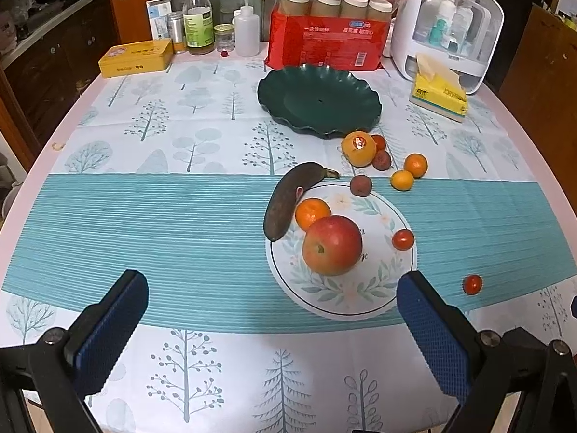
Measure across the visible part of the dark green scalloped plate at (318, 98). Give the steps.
True span: about 24.5 cm
Edge pixels: (257, 86), (381, 115)
Span in the image = sqrt((381 - 257)^2 + (115 - 86)^2) = 127 px
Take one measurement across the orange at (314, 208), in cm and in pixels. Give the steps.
True span: about 4.4 cm
Edge pixels: (296, 221), (325, 202)
Span in the image = sqrt((325 - 296)^2 + (221 - 202)^2) = 35 px
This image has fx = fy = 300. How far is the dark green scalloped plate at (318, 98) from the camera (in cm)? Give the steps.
Depth = focal length * true span / span in the image = 300 * 24.5 / 127 = 57.9 cm
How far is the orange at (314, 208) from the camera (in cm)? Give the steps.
Depth = focal length * true span / span in the image = 300 * 4.4 / 35 = 37.7 cm
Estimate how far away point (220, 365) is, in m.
0.272
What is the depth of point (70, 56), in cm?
137.7
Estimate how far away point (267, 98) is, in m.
0.550
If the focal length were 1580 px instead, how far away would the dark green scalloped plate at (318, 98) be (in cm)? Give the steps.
Depth = focal length * true span / span in the image = 1580 * 24.5 / 127 = 304.8 cm
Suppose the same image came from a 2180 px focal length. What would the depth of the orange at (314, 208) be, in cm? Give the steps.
Depth = focal length * true span / span in the image = 2180 * 4.4 / 35 = 274.1 cm
